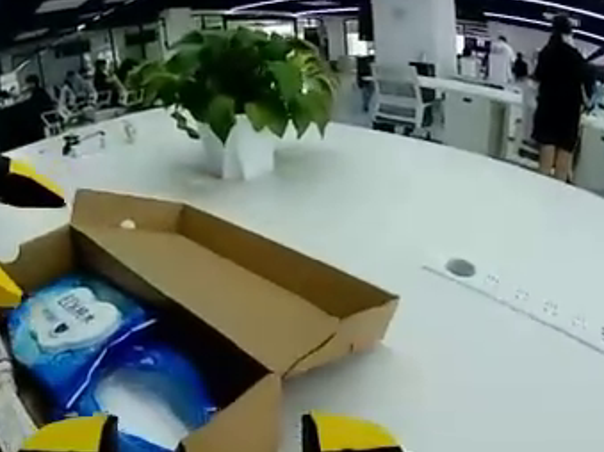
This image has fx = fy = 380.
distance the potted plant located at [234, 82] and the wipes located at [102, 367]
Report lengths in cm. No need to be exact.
50 cm.
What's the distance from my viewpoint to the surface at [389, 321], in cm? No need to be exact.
30 cm.
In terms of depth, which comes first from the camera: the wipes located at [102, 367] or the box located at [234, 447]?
The box.
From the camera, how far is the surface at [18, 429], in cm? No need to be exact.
15 cm.
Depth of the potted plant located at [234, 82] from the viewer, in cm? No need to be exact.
59 cm.
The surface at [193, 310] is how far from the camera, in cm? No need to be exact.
22 cm.
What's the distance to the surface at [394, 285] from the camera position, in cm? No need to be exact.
40 cm.
